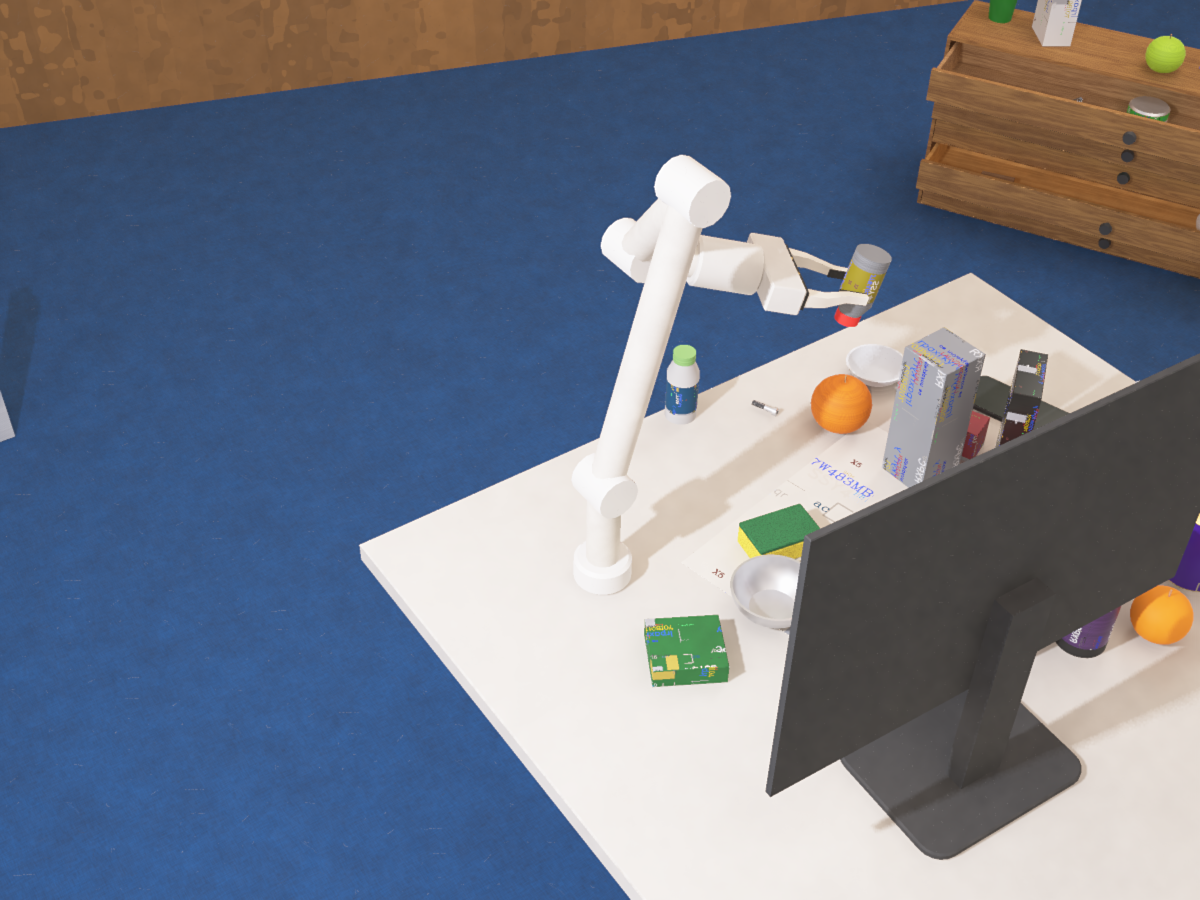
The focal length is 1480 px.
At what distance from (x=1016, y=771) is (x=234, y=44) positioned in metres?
2.958

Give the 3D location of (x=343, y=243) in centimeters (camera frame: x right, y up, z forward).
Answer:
(-58.7, 47.3, 337.7)

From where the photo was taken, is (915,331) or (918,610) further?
(915,331)

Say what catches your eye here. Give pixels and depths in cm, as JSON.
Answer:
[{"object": "monitor", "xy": [981, 610], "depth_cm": 138.9}, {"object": "box", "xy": [932, 406], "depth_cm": 180.9}]

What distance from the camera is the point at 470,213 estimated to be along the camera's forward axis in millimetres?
3481

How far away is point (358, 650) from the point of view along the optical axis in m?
2.471

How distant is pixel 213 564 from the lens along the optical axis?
261.4cm

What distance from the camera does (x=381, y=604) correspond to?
8.365 feet

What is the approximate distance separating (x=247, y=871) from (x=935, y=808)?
3.580 feet

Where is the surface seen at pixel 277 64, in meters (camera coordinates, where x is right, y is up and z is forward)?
(-0.843, 1.008, 3.859)

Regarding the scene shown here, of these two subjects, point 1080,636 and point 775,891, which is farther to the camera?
point 1080,636

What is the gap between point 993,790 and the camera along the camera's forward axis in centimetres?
155.0

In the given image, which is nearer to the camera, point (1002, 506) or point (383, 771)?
point (1002, 506)

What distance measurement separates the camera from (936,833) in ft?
4.950

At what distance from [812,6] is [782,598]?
2.910 meters

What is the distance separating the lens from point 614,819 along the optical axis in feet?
5.008

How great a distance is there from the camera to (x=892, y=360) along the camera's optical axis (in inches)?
82.26

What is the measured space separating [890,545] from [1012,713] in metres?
0.385
